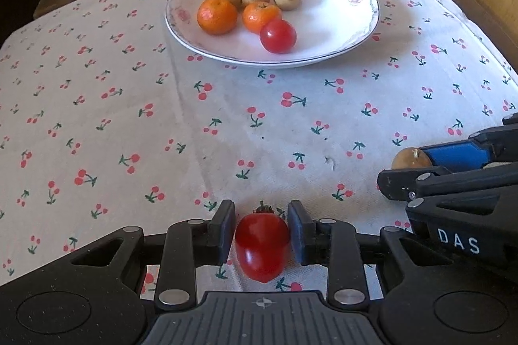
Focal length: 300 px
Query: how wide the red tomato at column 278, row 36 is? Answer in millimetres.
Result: About 27 mm
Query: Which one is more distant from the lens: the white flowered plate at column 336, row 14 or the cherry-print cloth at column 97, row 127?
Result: The white flowered plate
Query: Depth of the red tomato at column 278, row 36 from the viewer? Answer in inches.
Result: About 8.4 in
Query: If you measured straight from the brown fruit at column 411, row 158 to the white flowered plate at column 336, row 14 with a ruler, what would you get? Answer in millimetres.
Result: About 159 mm
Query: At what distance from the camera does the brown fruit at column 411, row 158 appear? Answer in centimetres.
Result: About 16.3 cm
